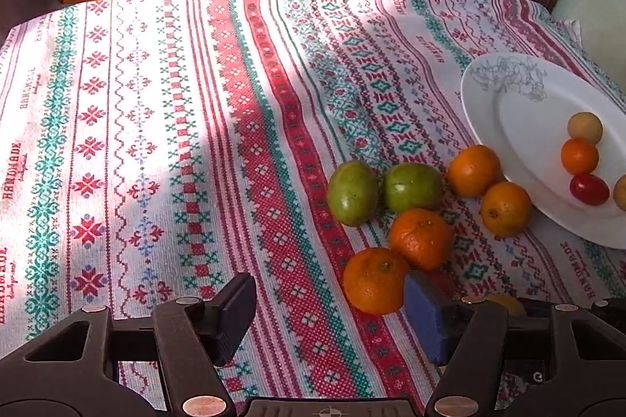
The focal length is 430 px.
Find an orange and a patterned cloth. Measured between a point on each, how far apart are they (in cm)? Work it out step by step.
Orange: pixel (422, 236), depth ≈ 20.2 cm
Patterned cloth: pixel (156, 145), depth ≈ 23.3 cm
Difference in the image plane ≈ 15.2 cm
Depth difference = 23.3 - 20.2 = 3.1 cm
Total distance = sqrt(difference in the image plane^2 + depth difference^2) = sqrt(15.2^2 + 3.1^2) = 15.5 cm
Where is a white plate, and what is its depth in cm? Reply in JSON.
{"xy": [520, 101], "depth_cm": 32.8}
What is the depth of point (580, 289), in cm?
22.5
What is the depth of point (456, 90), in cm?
32.4
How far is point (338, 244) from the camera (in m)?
0.219
